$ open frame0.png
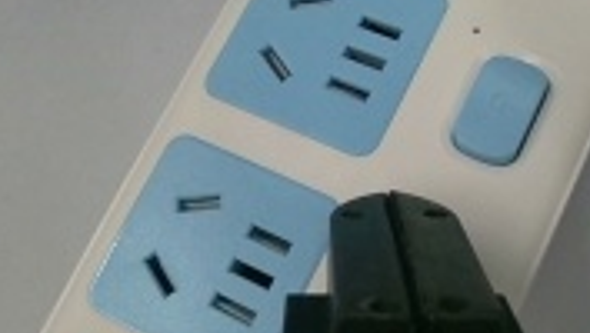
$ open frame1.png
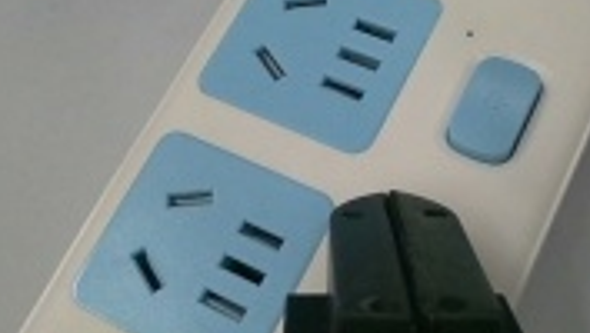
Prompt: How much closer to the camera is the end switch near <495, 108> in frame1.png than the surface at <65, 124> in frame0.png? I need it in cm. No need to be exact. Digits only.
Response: 5

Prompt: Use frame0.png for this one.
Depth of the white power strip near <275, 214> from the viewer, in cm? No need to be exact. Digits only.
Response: 12

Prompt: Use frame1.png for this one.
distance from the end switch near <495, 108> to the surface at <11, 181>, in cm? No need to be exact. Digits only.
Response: 11

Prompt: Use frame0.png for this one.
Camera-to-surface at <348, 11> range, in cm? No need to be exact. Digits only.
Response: 13

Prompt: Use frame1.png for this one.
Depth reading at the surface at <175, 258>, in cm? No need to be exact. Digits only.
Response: 12

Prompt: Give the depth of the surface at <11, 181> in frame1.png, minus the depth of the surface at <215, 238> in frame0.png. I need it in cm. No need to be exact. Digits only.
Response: 4

